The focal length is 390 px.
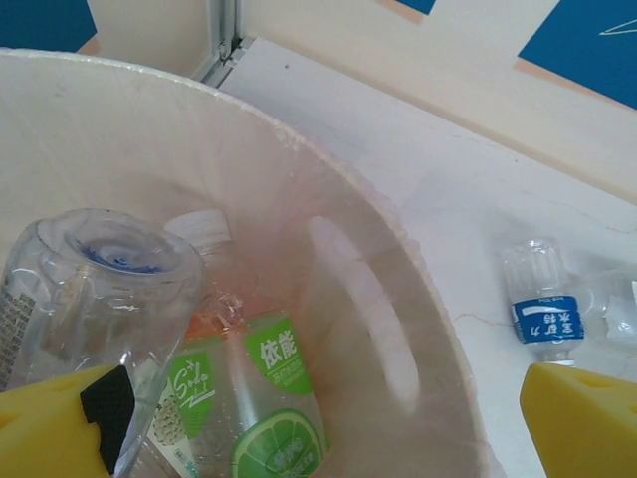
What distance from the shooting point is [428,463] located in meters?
0.133

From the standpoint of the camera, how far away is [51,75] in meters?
0.148

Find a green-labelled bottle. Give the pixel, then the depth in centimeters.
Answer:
[275,397], 17.9 centimeters

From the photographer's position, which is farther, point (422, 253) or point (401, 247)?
point (422, 253)

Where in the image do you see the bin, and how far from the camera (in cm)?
(339, 179), 15.1 cm

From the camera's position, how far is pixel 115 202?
198 mm

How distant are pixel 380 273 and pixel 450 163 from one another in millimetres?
457

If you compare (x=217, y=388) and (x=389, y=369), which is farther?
(x=217, y=388)

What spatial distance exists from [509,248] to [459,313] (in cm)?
12.7

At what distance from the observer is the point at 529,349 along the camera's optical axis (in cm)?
45.8

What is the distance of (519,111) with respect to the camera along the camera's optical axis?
1.802ft

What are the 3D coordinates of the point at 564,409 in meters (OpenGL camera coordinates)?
(0.049, -0.034, -0.078)

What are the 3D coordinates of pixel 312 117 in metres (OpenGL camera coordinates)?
(-0.010, 0.169, -0.543)

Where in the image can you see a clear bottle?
(100, 284)

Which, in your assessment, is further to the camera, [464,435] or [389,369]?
[389,369]

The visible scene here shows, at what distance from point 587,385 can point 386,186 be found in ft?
1.486

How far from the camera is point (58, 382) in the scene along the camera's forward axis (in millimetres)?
82

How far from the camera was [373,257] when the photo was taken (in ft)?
0.496

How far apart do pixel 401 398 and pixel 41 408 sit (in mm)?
117

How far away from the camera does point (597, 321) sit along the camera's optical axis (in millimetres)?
492
